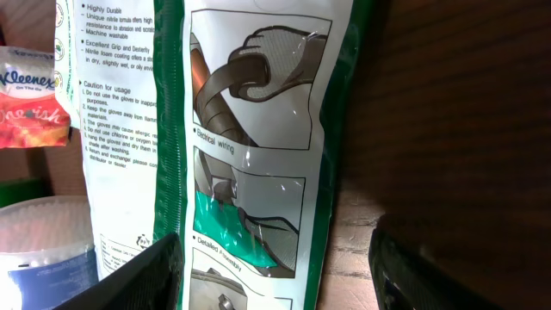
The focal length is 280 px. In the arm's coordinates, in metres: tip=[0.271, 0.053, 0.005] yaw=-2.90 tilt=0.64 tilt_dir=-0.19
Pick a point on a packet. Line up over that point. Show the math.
Packet: pixel (35, 120)
Spot straight below the gripper: (272, 256)
Gap right in the picture ≈ -0.210 m
Gap up in the picture ≈ 0.039 m
Picture right, in the arm's axes = (cos(yaw), sin(yaw)) = (cos(-2.90), sin(-2.90)) = (-0.971, -0.239)
Picture up, in the arm's axes = (-sin(yaw), cos(yaw)) = (0.239, -0.971)
Move = gap right * picture right + gap up * picture up = -0.210 * (-0.971, -0.239) + 0.039 * (0.239, -0.971) = (0.213, 0.012) m
New position = tip + move = (0.271, 0.053) + (0.213, 0.012) = (0.484, 0.065) m
Length of the move = sqrt(0.213^2 + 0.012^2) = 0.213 m
Lined up before the move (within 0.02 m)? 0.213 >= 0.02, so no
